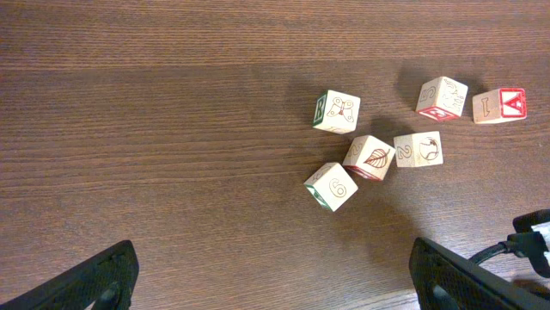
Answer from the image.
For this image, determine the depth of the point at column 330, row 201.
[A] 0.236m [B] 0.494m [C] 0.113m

[A]

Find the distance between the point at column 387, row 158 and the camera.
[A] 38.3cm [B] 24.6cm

[B]

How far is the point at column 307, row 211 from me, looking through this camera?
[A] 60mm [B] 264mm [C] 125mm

[B]

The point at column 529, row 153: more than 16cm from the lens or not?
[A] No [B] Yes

[B]

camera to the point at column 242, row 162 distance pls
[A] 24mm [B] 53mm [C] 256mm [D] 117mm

[C]

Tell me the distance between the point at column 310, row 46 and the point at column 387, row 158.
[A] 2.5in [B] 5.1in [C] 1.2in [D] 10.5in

[B]

